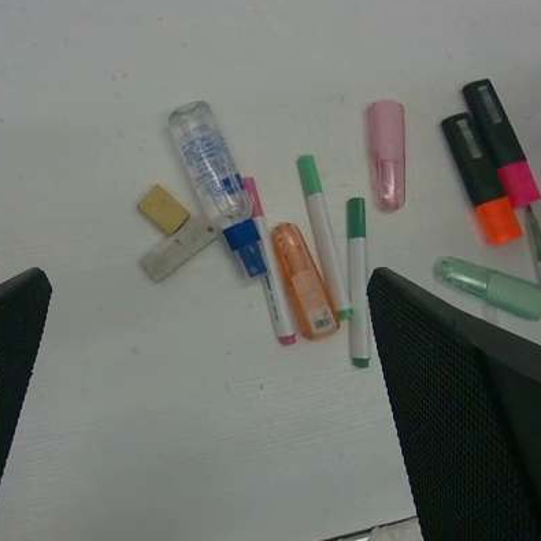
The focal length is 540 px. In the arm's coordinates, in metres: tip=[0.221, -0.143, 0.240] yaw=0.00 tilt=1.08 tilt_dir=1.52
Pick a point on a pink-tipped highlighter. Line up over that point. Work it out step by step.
Pink-tipped highlighter: at (385, 112)
Going straight down, the gripper lands at: (180, 327)
Gap right in the picture ~ 0.152 m
Gap up in the picture ~ 0.161 m
Picture right, in the arm's axes = (cos(yaw), sin(yaw)) = (cos(0.00), sin(0.00)) = (1.000, 0.000)
Picture up, in the arm's axes = (-sin(yaw), cos(yaw)) = (0.000, 1.000)
Move = gap right * picture right + gap up * picture up = 0.152 * (1.000, 0.000) + 0.161 * (0.000, 1.000) = (0.152, 0.161) m
Goal = tip + move = (0.221, -0.143) + (0.152, 0.161) = (0.373, 0.018) m
Length of the move = sqrt(0.152**2 + 0.161**2) = 0.221 m
Lined up before the move (within 0.02 m)? 0.221 >= 0.02, so no
